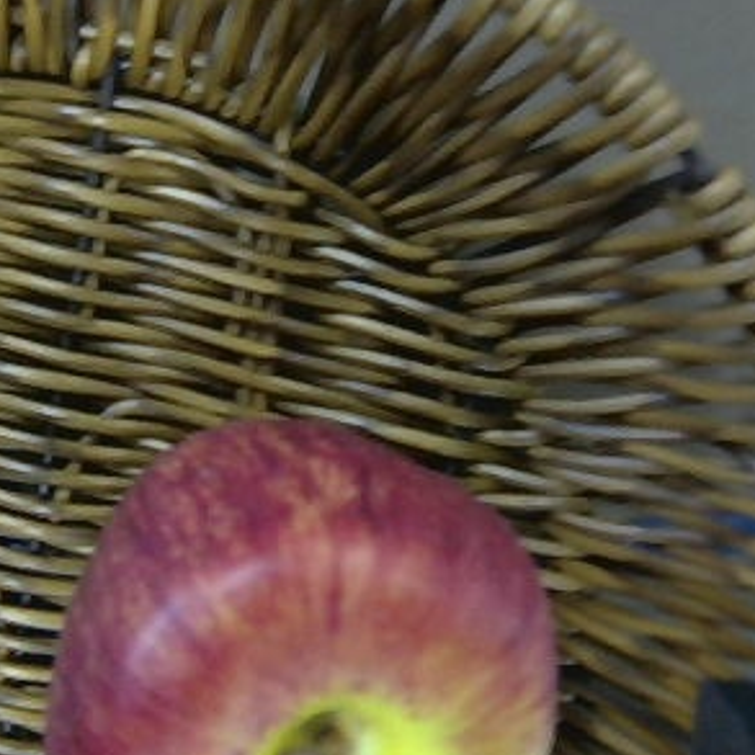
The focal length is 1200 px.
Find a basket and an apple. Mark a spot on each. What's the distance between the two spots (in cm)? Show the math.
Basket: at (143, 9), depth ≈ 18.3 cm
Apple: at (300, 691), depth ≈ 15.2 cm
Gap in the image plane ≈ 9.7 cm
Depth gap = 18.3 - 15.2 = 3.1 cm
Total distance = sqrt(gap in the image plane^2 + depth gap^2) = sqrt(9.7^2 + 3.1^2) = 10.2 cm
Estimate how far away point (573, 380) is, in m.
0.200
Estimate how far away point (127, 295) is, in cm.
20.9
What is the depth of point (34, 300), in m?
0.210
